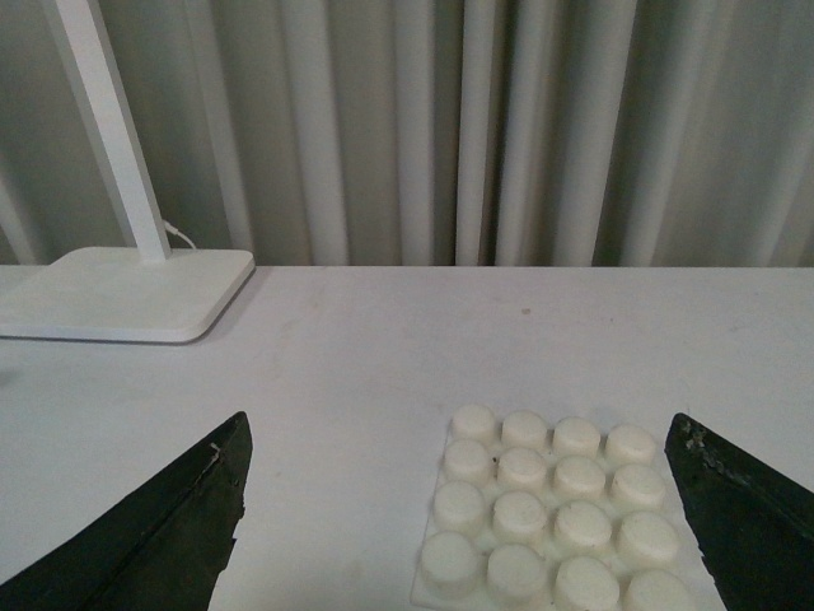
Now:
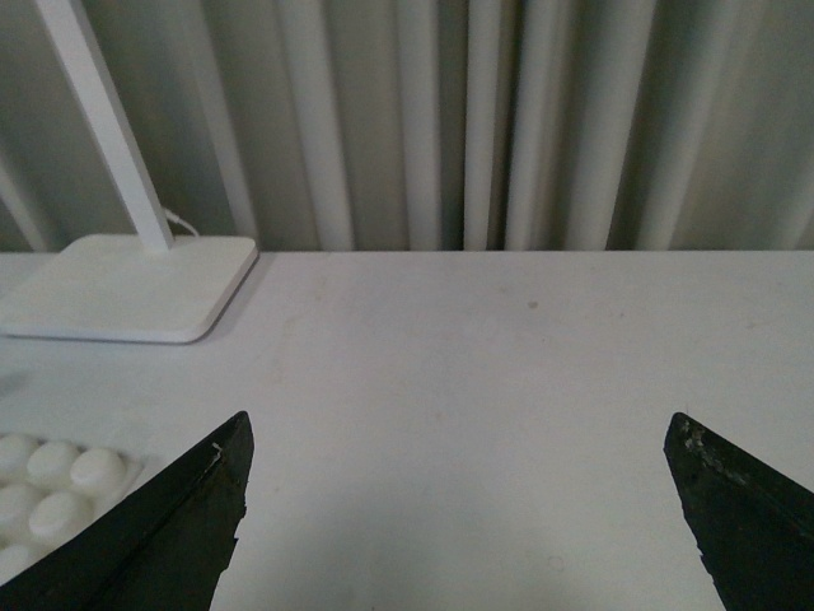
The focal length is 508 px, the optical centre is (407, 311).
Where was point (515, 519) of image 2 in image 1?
[519, 499]
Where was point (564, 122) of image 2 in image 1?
[551, 144]
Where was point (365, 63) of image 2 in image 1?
[366, 85]
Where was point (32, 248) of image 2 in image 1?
[24, 261]
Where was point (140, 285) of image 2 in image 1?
[137, 290]
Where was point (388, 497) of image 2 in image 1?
[391, 480]
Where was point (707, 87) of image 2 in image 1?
[683, 111]
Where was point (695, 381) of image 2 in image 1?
[685, 377]
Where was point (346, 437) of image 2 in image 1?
[346, 427]
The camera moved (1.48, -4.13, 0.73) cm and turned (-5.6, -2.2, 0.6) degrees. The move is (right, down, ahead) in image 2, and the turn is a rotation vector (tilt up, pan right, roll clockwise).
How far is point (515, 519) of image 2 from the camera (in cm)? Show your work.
Match in image 1: (519, 499)
Lens distortion: small
With the camera's turn undone = (519, 499) rotated by (5.6, 2.2, -0.6) degrees = (538, 445)
Disparity in y = 445 - 519 = -74 px
Pixels from centre = 445 - 311 = 134 px
Depth = (focal length * move down - pixels from centre * move ahead) / disparity = (508 * (-4.13) - 134 * 0.73) / (-74) = (-2098.04 - 97.82) / (-74) = -2195.86 / (-74) = 29.7 cm
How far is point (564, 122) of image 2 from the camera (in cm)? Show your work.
Match in image 1: (551, 144)
Lens distortion: small
With the camera's turn undone = (551, 144) rotated by (5.6, 2.2, -0.6) degrees = (576, 83)
Disparity in y = 83 - 122 = -39 px
Pixels from centre = 83 - 311 = -228 px
Depth = (focal length * move down - pixels from centre * move ahead) / disparity = (508 * (-4.13) - (-228) * 0.73) / (-39) = (-2098.04 - (-166.44)) / (-39) = -1931.6 / (-39) = 49.5 cm
